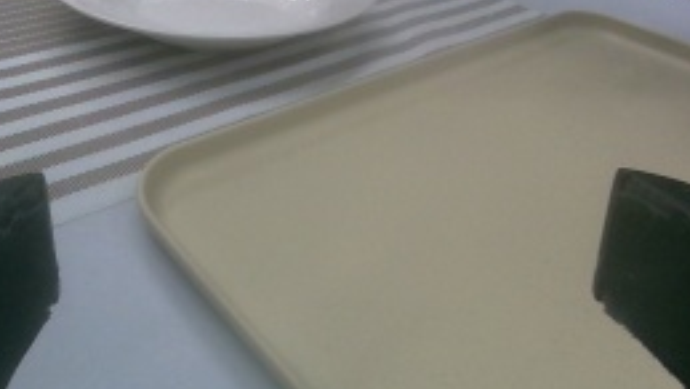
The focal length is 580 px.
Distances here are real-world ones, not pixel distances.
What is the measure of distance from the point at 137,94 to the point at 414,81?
0.509 feet

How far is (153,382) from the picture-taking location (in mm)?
173

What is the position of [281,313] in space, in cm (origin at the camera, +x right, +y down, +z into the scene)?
(-2.2, 4.0, 19.8)

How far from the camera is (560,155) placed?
0.987ft

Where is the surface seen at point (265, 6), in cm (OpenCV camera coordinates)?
(-5.7, -13.2, 39.7)

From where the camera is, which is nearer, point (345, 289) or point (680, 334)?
point (680, 334)

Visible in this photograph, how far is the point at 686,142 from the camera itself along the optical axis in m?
0.329

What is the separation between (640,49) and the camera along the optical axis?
422 millimetres

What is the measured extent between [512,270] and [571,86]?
0.577 feet

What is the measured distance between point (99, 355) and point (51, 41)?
23.1 centimetres

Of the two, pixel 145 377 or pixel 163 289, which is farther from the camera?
pixel 163 289

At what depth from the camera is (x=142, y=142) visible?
26.3 cm

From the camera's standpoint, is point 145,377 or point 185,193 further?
point 185,193

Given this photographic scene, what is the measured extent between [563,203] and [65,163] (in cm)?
22.2

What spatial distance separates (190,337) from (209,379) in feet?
0.055

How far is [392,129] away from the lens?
298 millimetres

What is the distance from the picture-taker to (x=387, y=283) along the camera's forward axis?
0.217 meters

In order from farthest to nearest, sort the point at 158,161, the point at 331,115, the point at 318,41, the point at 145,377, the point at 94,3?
1. the point at 318,41
2. the point at 94,3
3. the point at 331,115
4. the point at 158,161
5. the point at 145,377

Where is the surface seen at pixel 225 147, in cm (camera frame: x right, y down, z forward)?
(-5.5, -2.1, 25.7)

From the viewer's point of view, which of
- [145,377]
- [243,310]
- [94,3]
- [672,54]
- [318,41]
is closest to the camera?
[145,377]

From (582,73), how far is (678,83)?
5.9 cm

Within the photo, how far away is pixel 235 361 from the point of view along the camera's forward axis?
0.605 feet

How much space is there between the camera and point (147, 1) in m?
0.376
